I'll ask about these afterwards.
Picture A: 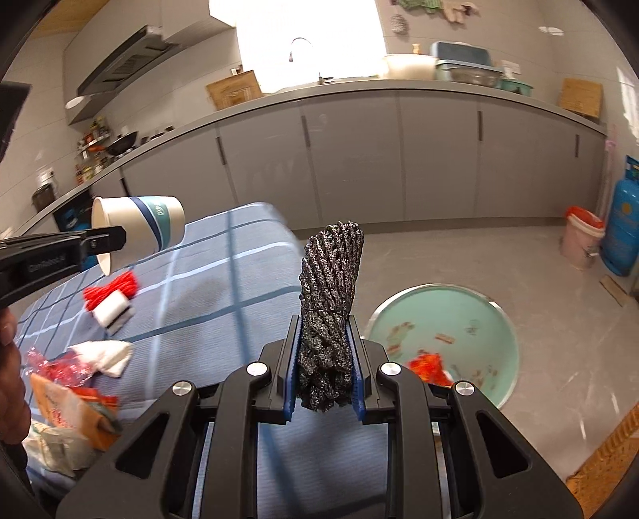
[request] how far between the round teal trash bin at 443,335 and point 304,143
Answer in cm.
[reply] 97.7cm.
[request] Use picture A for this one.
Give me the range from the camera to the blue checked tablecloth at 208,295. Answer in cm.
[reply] 27.2cm.
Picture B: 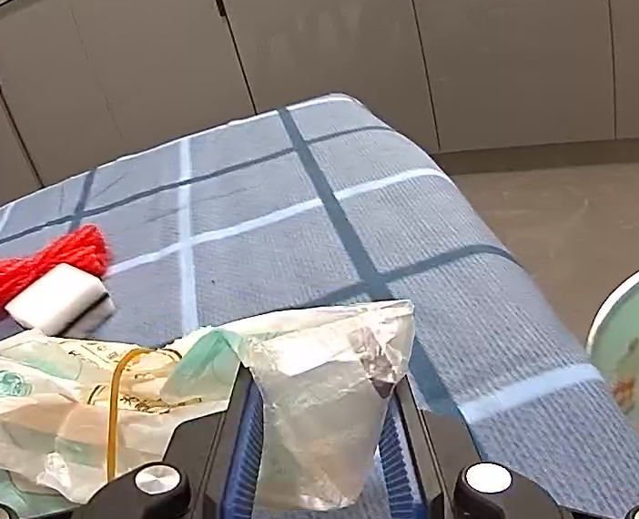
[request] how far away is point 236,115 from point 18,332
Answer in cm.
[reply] 109.9cm.
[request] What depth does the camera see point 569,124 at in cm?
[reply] 118.1cm.
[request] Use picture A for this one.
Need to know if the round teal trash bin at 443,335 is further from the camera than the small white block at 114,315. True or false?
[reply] True.
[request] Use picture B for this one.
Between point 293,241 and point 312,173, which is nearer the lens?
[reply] Point 293,241.
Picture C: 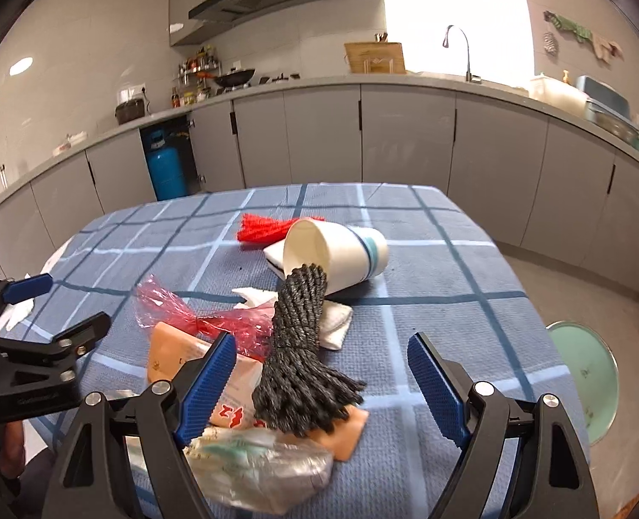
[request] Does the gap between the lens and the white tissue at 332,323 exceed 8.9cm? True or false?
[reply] True.
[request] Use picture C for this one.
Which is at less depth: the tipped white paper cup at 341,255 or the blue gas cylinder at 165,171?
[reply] The tipped white paper cup.
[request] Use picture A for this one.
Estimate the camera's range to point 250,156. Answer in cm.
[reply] 108.8cm.
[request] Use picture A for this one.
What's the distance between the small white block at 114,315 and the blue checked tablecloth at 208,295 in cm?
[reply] 14.4cm.
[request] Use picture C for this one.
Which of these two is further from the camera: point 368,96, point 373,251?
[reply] Point 368,96.
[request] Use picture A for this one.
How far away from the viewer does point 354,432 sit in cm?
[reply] 12.8cm.
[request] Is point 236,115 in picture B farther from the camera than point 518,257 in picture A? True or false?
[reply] True.
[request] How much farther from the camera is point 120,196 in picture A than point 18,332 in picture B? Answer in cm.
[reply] 88.4cm.
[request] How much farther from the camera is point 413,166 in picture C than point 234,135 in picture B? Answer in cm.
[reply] 56.0cm.
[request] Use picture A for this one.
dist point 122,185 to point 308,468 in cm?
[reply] 182.3cm.
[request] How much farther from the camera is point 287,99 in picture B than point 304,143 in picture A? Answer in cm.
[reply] 27.6cm.
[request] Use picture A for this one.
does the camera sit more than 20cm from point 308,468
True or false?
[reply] False.
